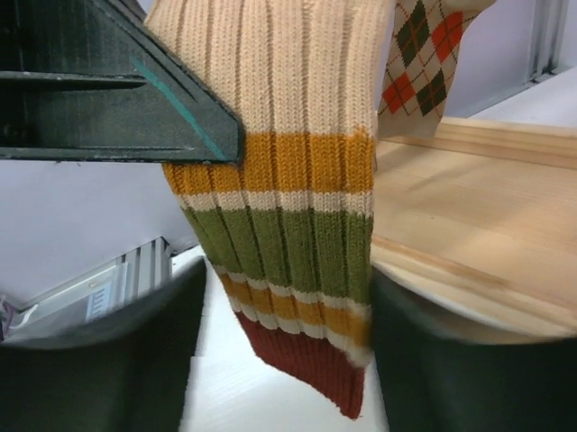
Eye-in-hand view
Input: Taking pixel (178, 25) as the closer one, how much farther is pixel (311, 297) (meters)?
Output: approximately 0.02 metres
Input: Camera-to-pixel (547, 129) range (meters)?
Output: approximately 0.40 metres
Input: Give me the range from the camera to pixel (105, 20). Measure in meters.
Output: approximately 0.10 metres
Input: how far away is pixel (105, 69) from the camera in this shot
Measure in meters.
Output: approximately 0.10 metres
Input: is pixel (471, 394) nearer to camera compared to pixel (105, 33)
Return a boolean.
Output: true
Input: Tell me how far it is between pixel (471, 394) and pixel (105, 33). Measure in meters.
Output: approximately 0.13 metres
